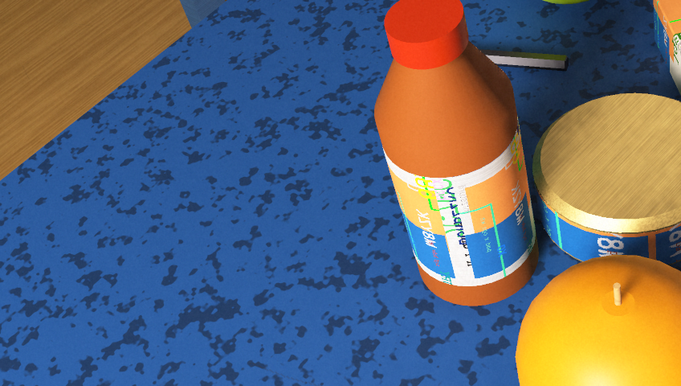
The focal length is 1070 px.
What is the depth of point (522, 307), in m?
0.478
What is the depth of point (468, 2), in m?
0.630
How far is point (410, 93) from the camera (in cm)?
40.9
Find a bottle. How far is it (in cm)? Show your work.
Position in the image: (455, 157)
Edge pixels: (387, 162), (521, 139)
Size in pixels = √((521 - 387)² + (162 - 139)²) = 136 px
True size ≈ 5.5 cm
Depth = focal length × true size / size in pixels = 1070 × 5.5 / 136 = 43.3 cm
